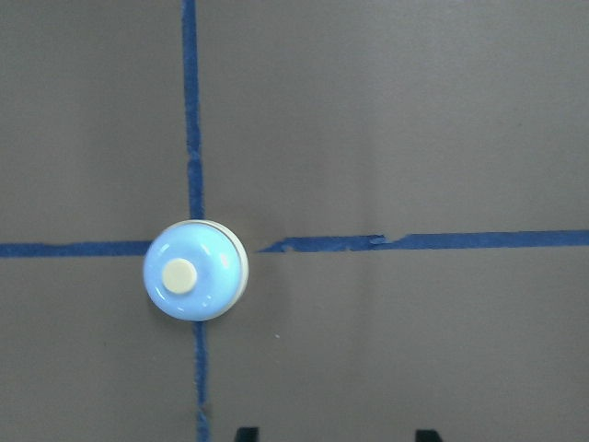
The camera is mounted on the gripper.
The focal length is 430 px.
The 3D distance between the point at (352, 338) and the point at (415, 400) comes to 2 inches.
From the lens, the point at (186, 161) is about 11 inches away.
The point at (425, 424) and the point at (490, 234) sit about 5 inches from each other.
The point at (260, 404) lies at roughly 11 inches from the camera.
